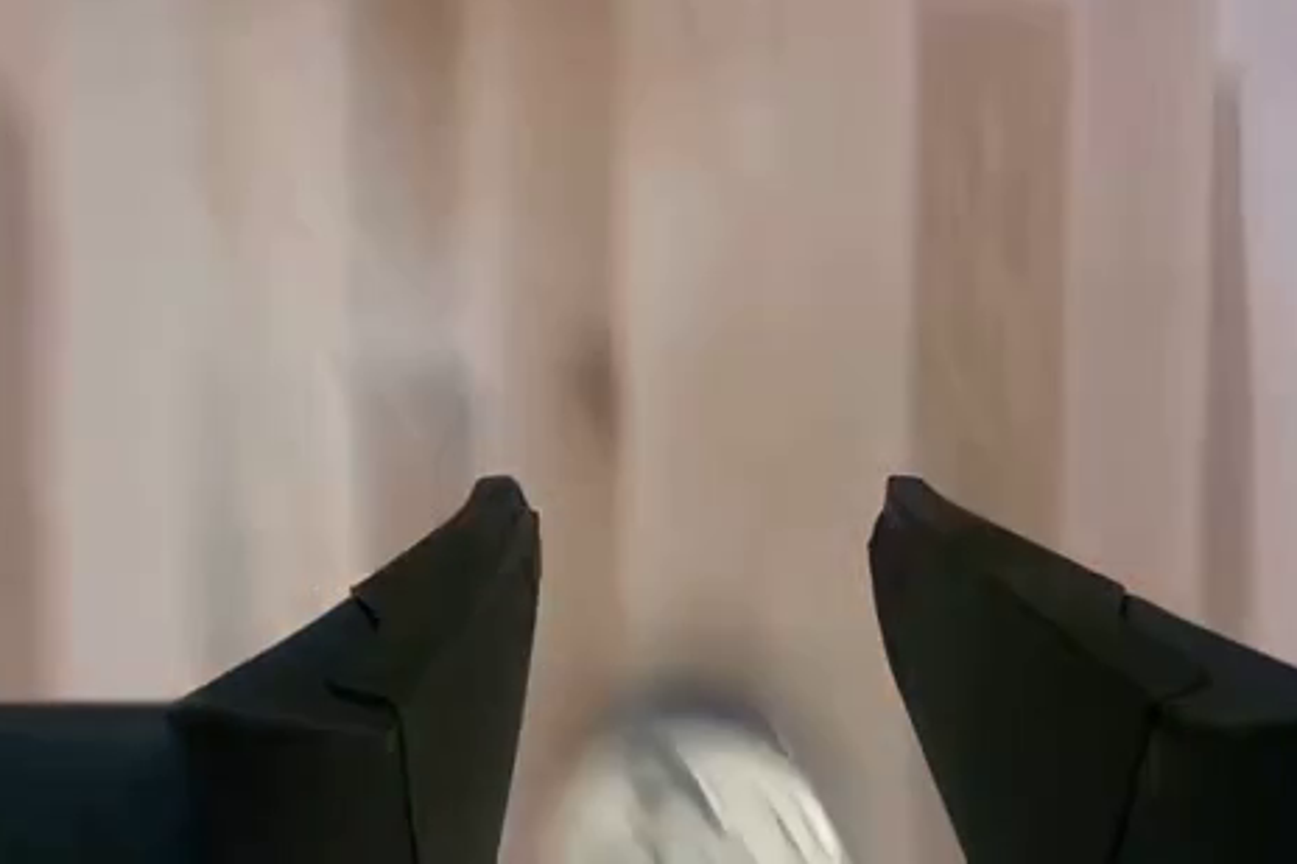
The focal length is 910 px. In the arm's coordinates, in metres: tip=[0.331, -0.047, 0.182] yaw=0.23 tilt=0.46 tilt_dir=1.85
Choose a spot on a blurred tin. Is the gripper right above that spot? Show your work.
Blurred tin: pixel (680, 775)
Spot straight below the gripper: (666, 494)
Gap right in the image ≈ 0.004 m
Gap up in the image ≈ -0.087 m
Image right, in the arm's axes = (cos(yaw), sin(yaw)) = (cos(0.23), sin(0.23)) = (0.974, 0.228)
Image up, in the arm's axes = (-sin(yaw), cos(yaw)) = (-0.228, 0.974)
Move = gap right * image right + gap up * image up = 0.004 * (0.974, 0.228) + (-0.087) * (-0.228, 0.974) = (0.024, -0.084) m
Target = tip + move = (0.331, -0.047) + (0.024, -0.084) = (0.355, -0.131) m
Length of the move = sqrt(0.024^2 + (-0.084)^2) = 0.087 m
Lined up (within 0.02 m)? 0.087 >= 0.02, so no
